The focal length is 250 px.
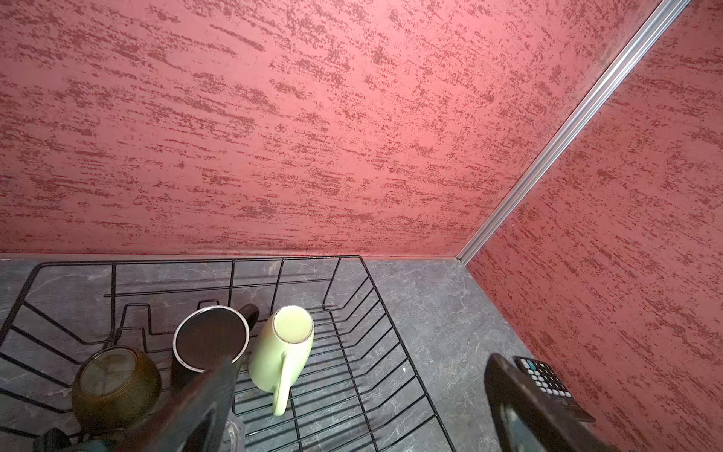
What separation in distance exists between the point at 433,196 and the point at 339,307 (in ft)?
1.220

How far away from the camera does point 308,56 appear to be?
1.234 ft

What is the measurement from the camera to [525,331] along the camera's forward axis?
2.617ft

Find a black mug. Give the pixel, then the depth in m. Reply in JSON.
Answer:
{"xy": [211, 340], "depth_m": 0.298}

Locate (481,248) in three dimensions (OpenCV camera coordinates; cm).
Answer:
(45.4, 8.4, 93.9)

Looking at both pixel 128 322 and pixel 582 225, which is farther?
pixel 582 225

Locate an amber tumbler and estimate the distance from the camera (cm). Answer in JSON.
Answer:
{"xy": [115, 383], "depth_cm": 24.9}

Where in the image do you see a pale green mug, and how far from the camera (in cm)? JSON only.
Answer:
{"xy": [281, 352], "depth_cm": 32.5}

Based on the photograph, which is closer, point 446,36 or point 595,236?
point 446,36

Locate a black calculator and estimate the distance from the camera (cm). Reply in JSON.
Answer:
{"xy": [548, 379], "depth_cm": 64.0}

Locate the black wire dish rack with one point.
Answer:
(352, 258)

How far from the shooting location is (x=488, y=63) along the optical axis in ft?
1.621

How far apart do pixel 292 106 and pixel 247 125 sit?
0.077m

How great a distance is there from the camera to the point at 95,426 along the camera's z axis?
0.253 m

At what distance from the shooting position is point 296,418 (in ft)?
1.227

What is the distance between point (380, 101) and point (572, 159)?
24.80 inches

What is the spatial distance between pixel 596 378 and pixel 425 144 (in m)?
0.717

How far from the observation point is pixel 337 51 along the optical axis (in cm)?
38.5

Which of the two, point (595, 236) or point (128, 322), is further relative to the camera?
point (595, 236)

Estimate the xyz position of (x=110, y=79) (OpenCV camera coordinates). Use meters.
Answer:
(-0.312, -0.170, 0.318)

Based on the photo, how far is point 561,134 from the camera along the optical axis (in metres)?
0.724

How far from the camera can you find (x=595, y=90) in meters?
0.662
